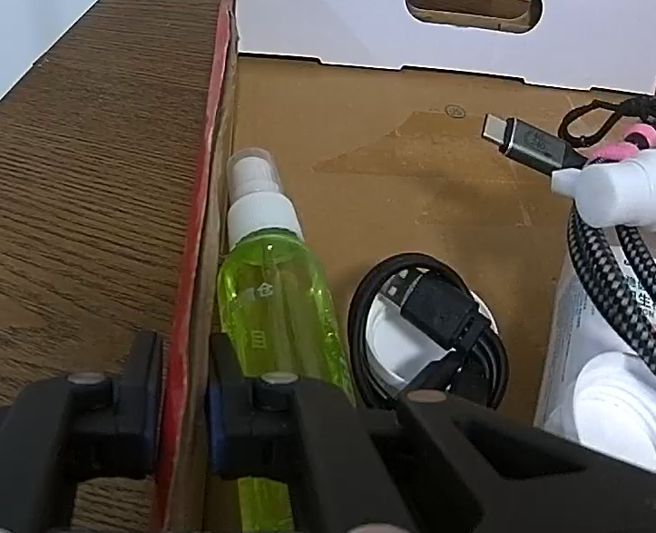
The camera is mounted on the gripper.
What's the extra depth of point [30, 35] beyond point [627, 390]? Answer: 44.6 cm
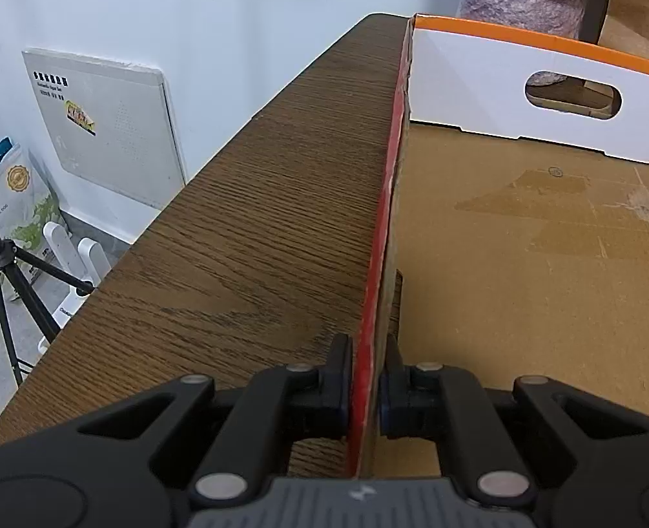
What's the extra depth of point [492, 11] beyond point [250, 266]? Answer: 8.5 cm
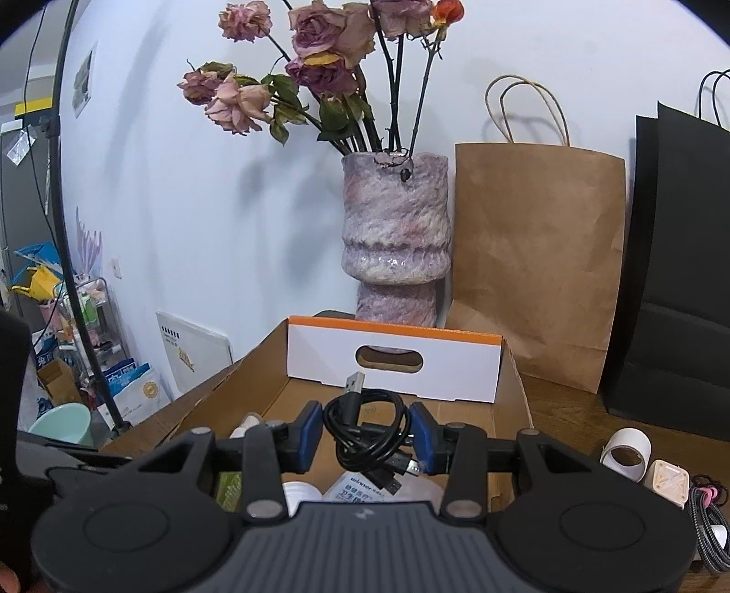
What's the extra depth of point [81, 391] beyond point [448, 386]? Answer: 94.0 cm
